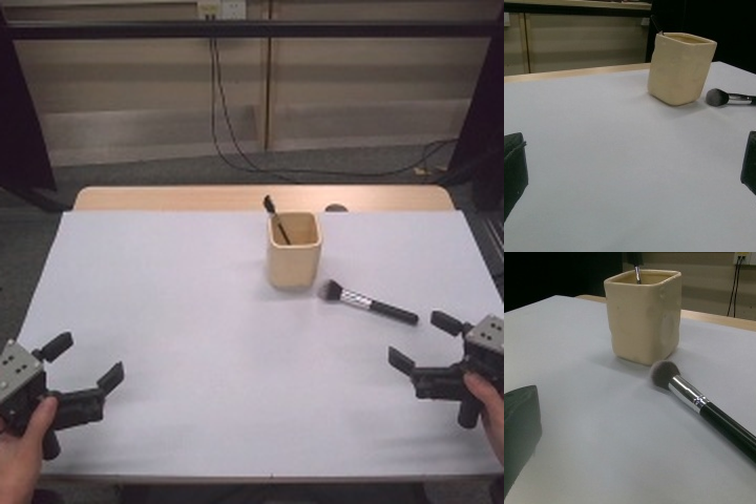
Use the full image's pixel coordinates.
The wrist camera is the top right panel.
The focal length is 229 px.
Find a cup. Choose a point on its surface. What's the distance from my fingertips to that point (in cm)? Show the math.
Where the fingertips would meet: at (630, 141), depth ≈ 11.4 cm
Cup: at (679, 66), depth ≈ 35.7 cm
Forward = object depth − fingertip depth = 35.7 − 11.4 = 24.3 cm
Right of the fingertips ≈ 9.8 cm
Down from the fingertips ≈ -10.1 cm
Total distance = √(forward² + right² + down²) = √(24.3² + 9.8² + (-10.1)²) = 28.1 cm
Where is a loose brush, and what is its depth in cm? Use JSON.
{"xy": [743, 98], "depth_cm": 42.6}
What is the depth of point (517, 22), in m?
1.319
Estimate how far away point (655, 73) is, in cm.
39.8
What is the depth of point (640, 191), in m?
0.228
